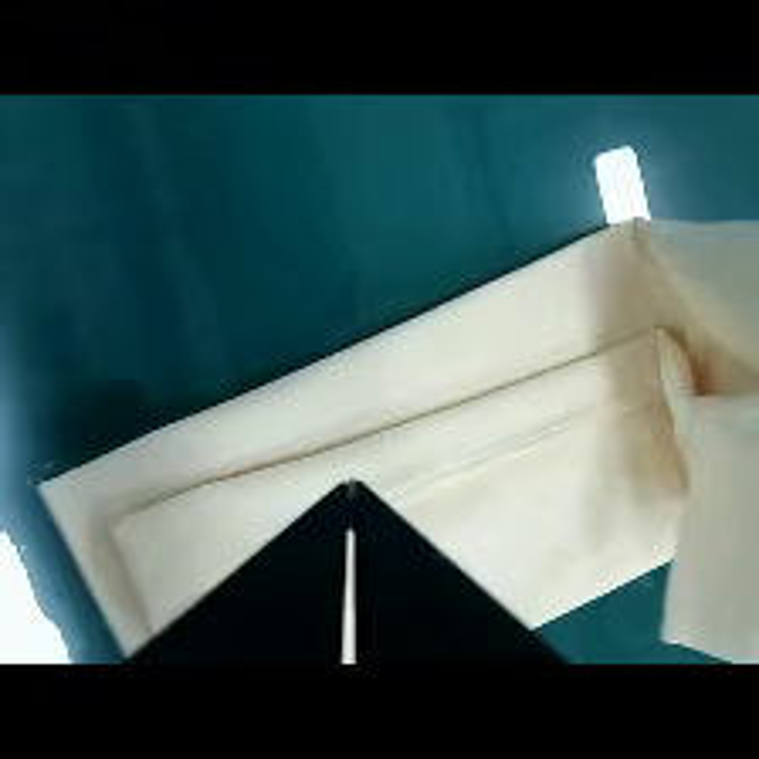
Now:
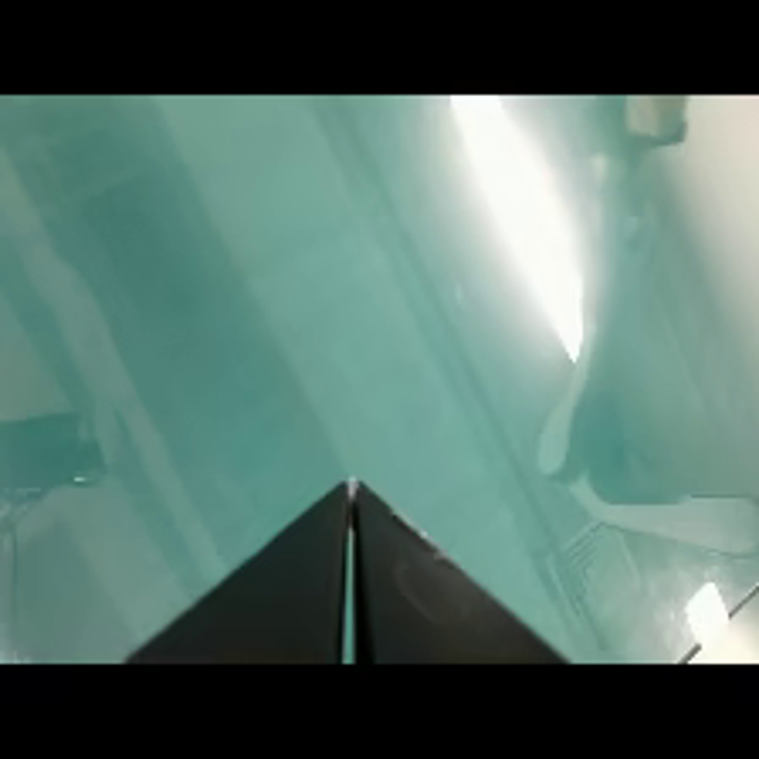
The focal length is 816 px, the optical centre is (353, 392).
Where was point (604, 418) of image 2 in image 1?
out of view
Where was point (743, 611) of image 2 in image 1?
out of view
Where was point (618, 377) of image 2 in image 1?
out of view
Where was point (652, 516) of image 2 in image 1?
out of view
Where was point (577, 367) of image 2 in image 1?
out of view
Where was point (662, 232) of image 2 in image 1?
out of view
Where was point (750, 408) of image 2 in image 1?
out of view
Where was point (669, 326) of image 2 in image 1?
out of view
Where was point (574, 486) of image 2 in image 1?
out of view
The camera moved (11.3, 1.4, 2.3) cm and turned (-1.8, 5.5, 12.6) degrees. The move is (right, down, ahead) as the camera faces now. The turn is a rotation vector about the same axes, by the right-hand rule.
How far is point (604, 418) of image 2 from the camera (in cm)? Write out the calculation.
Same point in image 1: out of view, so can't triangulate
Depth ≈ 53.8 cm
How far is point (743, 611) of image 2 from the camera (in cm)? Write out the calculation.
Same point in image 1: out of view, so can't triangulate
Depth ≈ 58.8 cm
